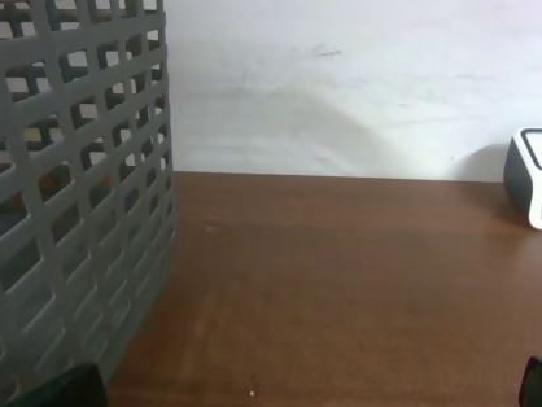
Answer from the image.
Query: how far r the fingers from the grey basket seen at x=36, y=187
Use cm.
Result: 16.0 centimetres away.
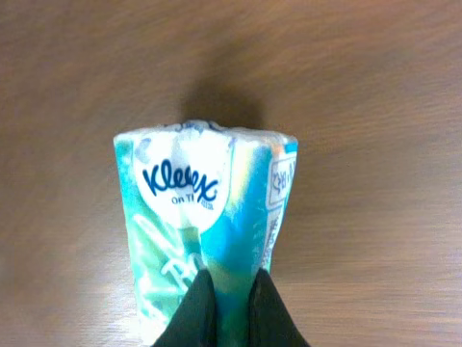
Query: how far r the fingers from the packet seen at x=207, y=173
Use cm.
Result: 3.8 centimetres away.
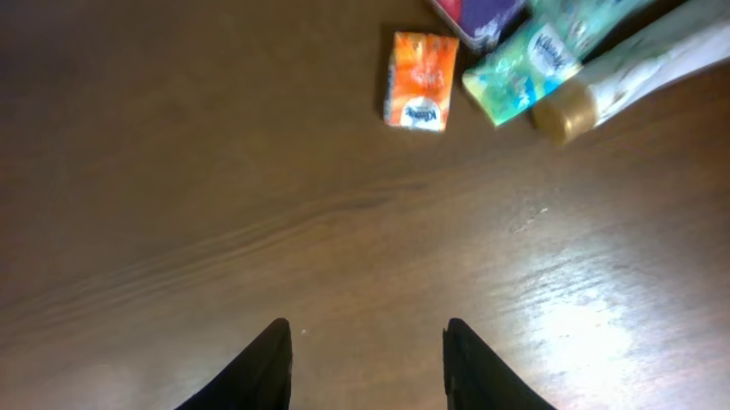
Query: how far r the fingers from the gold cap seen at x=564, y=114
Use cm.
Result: 27.4 centimetres away.
